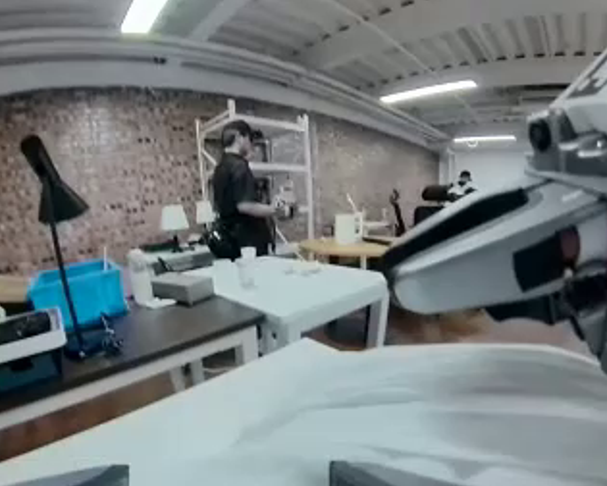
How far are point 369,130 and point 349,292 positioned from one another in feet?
15.213

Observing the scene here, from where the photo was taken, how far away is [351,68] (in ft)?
13.056

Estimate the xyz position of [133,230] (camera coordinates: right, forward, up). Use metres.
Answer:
(-1.535, 2.442, 0.182)

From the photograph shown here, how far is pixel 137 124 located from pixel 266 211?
1680 mm

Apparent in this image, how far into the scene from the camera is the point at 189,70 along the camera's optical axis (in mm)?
2830

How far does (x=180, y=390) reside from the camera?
1.296 metres

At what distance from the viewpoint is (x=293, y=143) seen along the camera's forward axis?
3.758 metres

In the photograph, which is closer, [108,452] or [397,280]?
[397,280]

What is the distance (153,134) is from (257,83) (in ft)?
4.769

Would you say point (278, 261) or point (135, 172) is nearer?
point (278, 261)

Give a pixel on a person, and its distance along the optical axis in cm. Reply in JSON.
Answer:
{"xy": [236, 195], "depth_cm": 190.9}

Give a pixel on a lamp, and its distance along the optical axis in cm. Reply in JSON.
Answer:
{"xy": [54, 195], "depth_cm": 52.9}

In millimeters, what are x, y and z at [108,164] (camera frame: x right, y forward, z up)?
(-1669, 2291, 793)

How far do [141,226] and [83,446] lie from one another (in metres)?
2.601

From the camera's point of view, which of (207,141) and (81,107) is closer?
(81,107)

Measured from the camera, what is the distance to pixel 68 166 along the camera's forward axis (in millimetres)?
2035

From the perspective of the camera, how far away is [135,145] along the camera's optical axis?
8.100 feet

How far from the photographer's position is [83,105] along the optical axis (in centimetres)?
212.6

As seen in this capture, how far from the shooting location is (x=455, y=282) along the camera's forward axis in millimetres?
132
